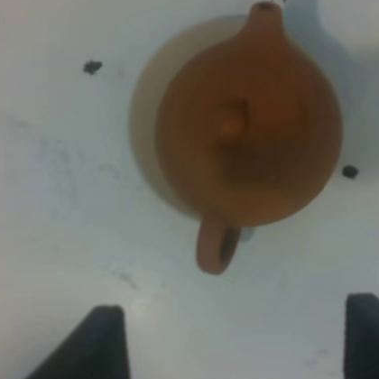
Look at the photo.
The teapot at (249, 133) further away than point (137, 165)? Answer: No.
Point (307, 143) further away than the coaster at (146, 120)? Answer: No.
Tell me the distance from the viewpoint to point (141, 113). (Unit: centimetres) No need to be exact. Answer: 30 centimetres.
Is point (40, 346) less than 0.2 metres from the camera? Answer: No.
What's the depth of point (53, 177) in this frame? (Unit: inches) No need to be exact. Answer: 12 inches.
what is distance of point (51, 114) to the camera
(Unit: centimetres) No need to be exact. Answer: 31 centimetres.
